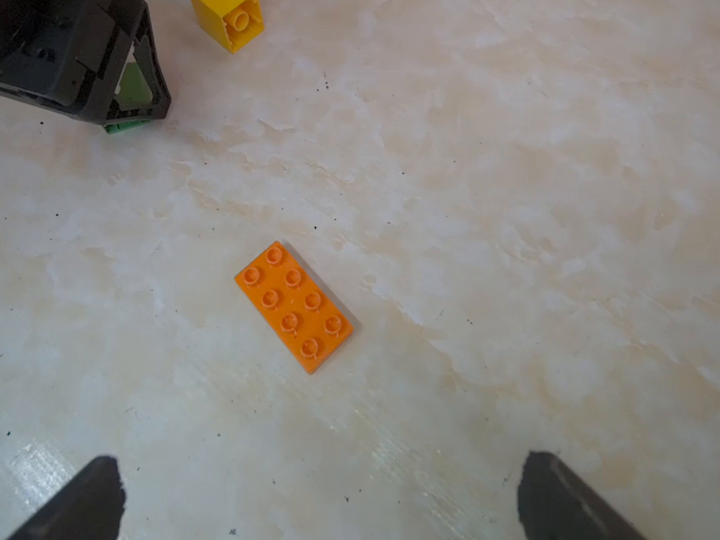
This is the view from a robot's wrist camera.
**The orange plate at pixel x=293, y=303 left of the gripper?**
yes

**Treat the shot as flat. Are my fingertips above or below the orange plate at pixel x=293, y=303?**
below

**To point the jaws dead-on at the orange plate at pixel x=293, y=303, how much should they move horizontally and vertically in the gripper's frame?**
0.6 in to the left, then 2.3 in down

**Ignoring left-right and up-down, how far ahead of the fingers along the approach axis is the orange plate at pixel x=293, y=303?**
5.5 in

